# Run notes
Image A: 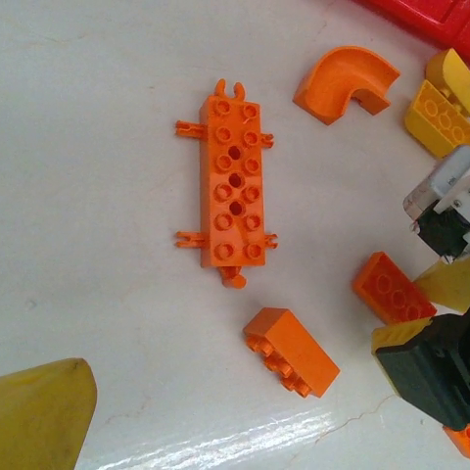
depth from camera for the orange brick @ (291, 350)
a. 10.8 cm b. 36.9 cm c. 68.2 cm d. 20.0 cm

d

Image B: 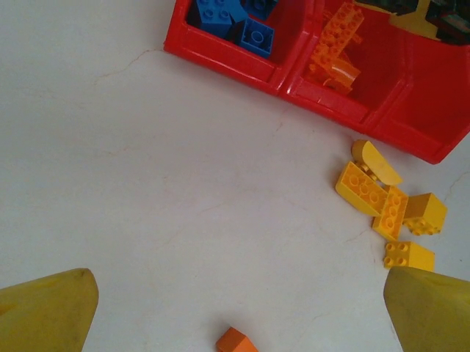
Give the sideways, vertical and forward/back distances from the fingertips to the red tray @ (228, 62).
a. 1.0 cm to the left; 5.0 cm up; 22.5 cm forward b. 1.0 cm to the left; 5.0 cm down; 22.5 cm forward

a

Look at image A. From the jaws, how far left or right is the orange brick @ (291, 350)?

0.4 cm to the right.

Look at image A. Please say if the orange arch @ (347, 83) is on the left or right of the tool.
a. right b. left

a

